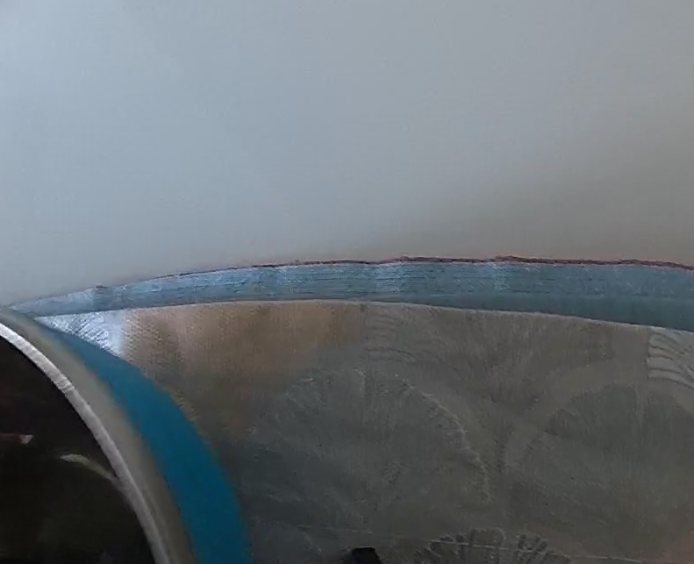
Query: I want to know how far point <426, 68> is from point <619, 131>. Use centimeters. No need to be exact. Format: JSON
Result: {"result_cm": 5}
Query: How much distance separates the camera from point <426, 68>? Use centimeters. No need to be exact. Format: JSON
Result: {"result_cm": 14}
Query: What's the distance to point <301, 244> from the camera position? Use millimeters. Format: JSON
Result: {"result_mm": 137}
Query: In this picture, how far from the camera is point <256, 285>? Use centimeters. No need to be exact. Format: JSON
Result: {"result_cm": 13}
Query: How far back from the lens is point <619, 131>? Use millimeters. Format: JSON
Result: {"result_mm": 132}
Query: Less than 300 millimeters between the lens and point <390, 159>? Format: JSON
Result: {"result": true}
